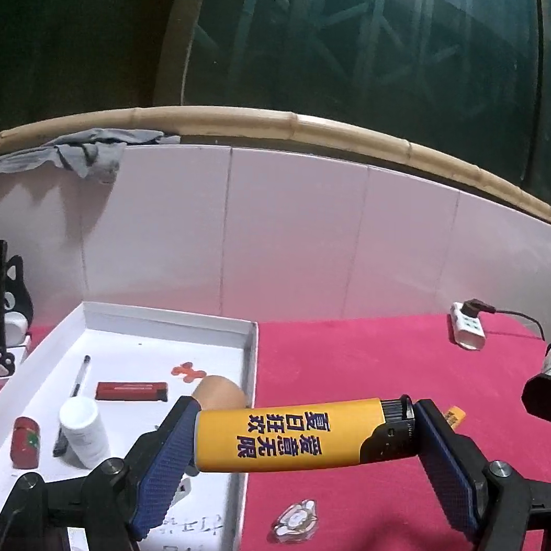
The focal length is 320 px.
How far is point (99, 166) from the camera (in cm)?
28.2
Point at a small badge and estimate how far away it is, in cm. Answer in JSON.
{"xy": [295, 519], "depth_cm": 21.0}
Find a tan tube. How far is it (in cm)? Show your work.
Location: (220, 391)
Endpoints: (192, 392), (245, 392)
Size in pixels = 245 - 192 = 53 px
Real size ≈ 4.7 cm
Distance = focal length · real size / size in pixels = 320 · 4.7 / 53 = 28.4 cm
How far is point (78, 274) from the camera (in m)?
0.352
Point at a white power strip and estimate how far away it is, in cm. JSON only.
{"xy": [468, 328], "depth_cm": 49.5}
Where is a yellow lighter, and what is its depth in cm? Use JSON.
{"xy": [303, 435], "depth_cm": 10.3}
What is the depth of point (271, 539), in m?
0.204
